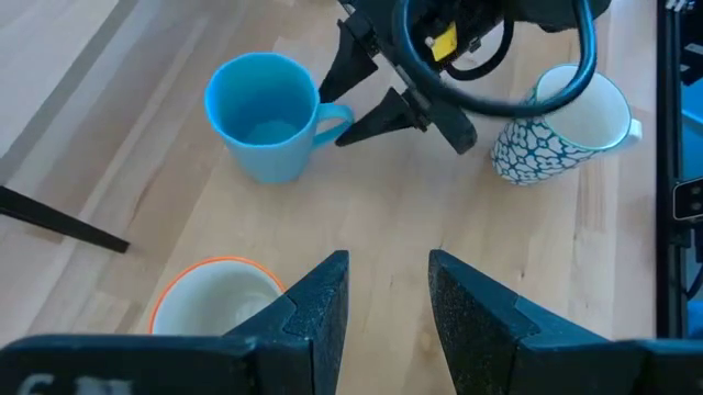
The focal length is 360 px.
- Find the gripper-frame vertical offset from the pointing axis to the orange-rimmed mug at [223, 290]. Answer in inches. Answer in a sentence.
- In the end effector's frame, the vertical correction needed to align with the orange-rimmed mug at [223, 290] is 3.7 inches down.
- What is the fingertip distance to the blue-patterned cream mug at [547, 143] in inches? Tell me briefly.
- About 9.9 inches from the blue-patterned cream mug at [547, 143].
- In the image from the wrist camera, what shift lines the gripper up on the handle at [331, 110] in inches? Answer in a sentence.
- Correction is 1.2 inches to the left and 1.0 inches up.
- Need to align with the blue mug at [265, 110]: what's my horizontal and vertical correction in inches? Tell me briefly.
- 3.7 inches to the left and 0.9 inches up.
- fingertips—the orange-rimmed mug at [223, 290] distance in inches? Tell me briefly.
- About 7.4 inches.
